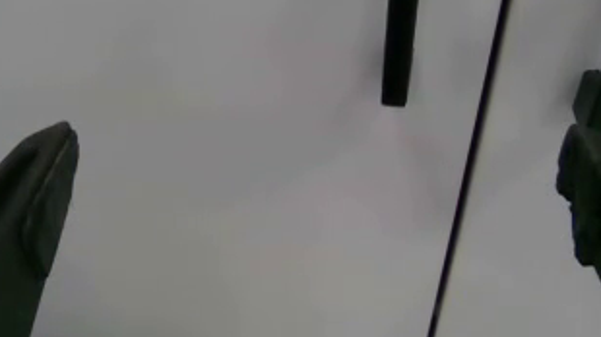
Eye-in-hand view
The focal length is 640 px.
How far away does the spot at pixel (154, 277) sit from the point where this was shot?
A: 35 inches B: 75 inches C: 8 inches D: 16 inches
D
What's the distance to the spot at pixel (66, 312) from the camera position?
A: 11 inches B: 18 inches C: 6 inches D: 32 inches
B
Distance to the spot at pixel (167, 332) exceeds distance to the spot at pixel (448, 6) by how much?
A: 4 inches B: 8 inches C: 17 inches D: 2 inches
B
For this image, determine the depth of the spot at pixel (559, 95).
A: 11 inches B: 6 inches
A
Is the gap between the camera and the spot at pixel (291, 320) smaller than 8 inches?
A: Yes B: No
B
